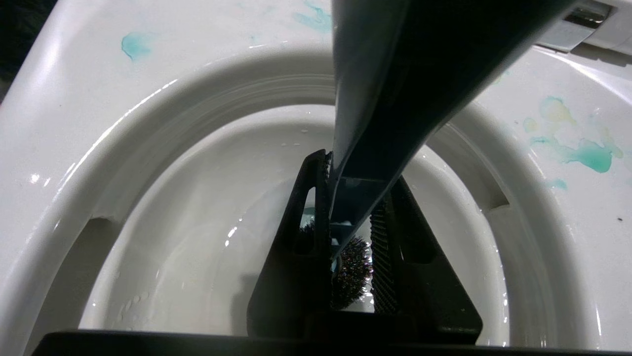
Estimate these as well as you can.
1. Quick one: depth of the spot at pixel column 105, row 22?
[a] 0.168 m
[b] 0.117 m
a
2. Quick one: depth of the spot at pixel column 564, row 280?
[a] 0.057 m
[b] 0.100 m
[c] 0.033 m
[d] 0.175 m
d
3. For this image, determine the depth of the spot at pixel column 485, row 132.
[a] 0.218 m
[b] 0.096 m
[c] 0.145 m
a
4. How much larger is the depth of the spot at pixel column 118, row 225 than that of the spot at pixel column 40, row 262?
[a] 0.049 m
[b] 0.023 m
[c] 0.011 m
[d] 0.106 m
a
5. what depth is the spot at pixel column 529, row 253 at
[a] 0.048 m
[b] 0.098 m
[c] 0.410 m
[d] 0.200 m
d
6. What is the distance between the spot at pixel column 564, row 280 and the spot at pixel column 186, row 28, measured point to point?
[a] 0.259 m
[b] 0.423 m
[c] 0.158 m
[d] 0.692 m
a
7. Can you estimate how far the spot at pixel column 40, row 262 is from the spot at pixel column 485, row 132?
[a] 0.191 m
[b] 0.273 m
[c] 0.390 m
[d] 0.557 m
b
